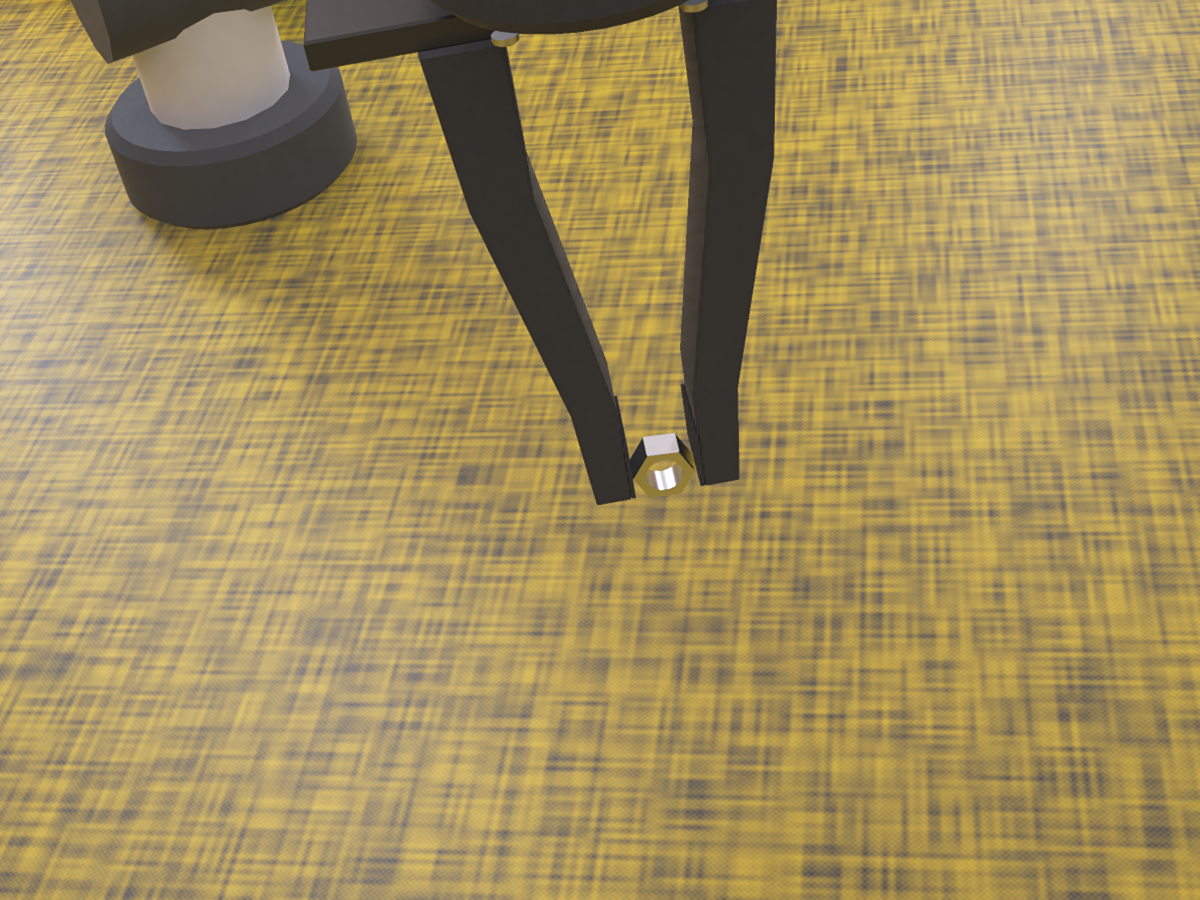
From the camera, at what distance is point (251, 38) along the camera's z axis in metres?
0.635

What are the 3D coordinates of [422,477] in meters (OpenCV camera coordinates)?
(-0.056, 0.009, 0.530)

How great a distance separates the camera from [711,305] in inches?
13.90

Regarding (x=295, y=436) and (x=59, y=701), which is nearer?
(x=59, y=701)

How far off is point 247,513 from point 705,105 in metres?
0.257

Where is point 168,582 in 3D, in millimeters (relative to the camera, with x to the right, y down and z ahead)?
(-130, 40, 509)

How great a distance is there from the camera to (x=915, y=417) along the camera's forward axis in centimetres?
52.1

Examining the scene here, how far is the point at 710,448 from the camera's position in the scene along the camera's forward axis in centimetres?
37.7

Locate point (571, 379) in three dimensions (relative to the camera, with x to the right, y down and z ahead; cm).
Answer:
(-0.6, -1.5, 36.1)

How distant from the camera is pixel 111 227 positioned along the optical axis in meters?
0.669

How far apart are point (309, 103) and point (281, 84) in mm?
16

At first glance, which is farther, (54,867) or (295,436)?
(295,436)

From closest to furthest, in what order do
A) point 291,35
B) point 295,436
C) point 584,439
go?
point 584,439
point 295,436
point 291,35

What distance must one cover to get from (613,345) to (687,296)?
0.661ft

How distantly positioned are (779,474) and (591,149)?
0.209m

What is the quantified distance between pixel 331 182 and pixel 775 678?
312 mm

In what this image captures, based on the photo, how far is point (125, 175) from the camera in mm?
658

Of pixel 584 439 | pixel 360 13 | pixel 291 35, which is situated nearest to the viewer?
pixel 360 13

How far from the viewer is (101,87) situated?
2.502ft

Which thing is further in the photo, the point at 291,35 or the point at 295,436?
the point at 291,35

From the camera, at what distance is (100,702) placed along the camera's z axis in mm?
475

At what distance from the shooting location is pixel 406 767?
1.455ft

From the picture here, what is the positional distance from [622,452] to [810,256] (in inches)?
9.39
